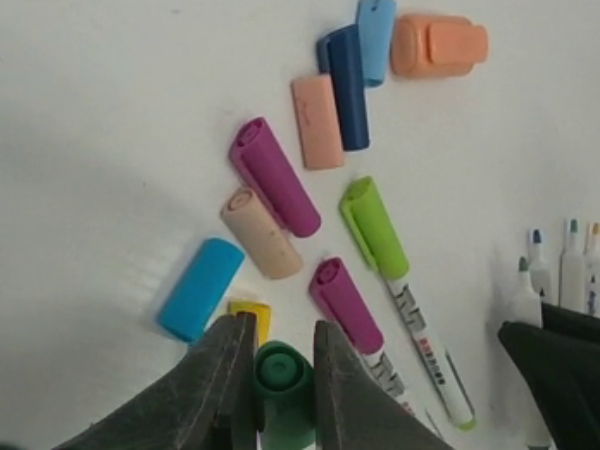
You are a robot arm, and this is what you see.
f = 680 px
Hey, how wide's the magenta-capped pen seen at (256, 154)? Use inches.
About 0.5in, judging by the image.
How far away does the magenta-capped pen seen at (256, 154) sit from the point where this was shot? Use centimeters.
20.0cm, roughly.
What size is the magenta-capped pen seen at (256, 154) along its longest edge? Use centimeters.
Probably 4.0cm.
